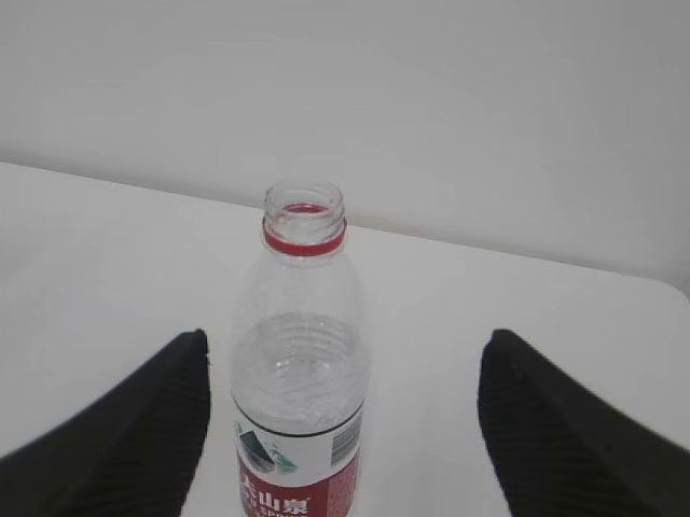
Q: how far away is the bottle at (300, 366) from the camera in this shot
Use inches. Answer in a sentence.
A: Seen from the camera, the bottle at (300, 366) lies at a depth of 8.7 in.
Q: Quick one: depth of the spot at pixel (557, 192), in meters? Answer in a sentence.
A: The spot at pixel (557, 192) sits 0.520 m from the camera.
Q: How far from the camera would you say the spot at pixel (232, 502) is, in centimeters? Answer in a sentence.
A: The camera sees the spot at pixel (232, 502) at a depth of 32.4 cm.
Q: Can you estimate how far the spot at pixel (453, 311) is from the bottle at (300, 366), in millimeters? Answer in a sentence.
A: The spot at pixel (453, 311) lies at a distance from the bottle at (300, 366) of about 283 mm.
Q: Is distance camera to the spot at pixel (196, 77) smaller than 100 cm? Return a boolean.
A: True
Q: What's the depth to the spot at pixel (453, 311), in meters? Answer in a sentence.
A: The camera sees the spot at pixel (453, 311) at a depth of 0.480 m.
